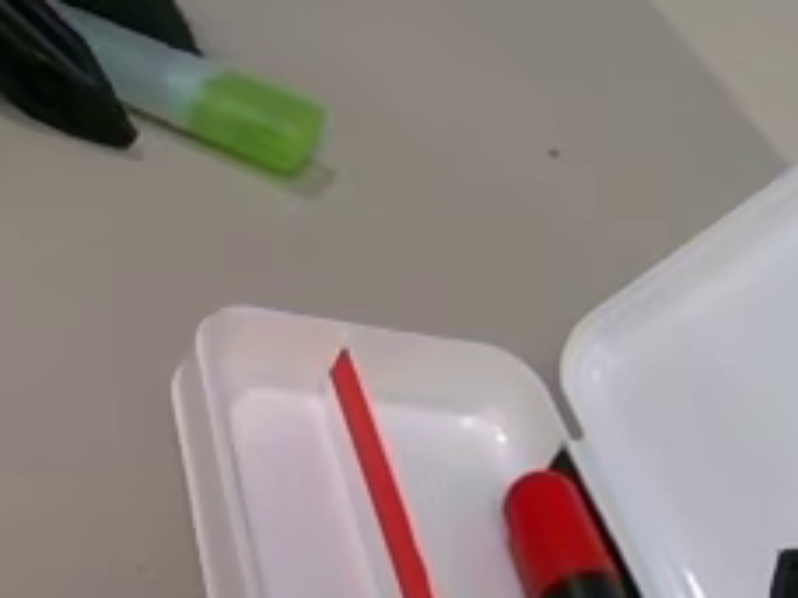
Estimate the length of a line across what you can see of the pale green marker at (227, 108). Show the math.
Actual span ≈ 6.8 cm
Endpoints: (91, 49), (316, 147)
Span in pixels = √((316 − 91)² + (147 − 49)²) = 245 px
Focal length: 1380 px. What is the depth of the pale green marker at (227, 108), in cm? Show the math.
Depth = focal length × actual span ÷ span in pixels = 1380 × 6.8 ÷ 245 = 38.3 cm
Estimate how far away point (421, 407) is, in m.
0.312
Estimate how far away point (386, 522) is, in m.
0.283
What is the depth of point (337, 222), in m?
0.368
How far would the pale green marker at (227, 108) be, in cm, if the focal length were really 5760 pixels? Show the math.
Depth = focal length × actual span ÷ span in pixels = 5760 × 6.8 ÷ 245 = 159.9 cm
